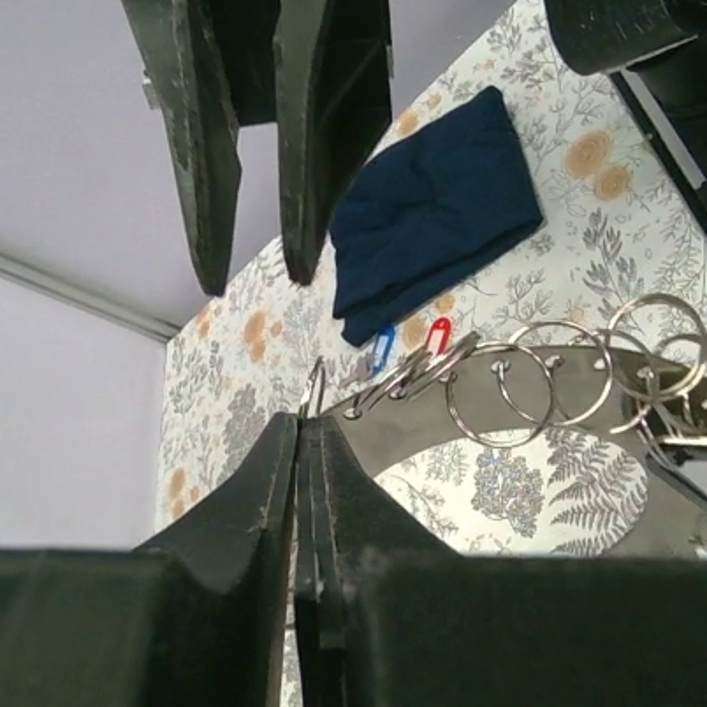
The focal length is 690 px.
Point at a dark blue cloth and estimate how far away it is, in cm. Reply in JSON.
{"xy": [442, 203], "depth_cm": 60.0}
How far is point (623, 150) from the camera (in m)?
0.50
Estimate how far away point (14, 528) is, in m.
0.79
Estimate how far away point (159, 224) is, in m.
0.93
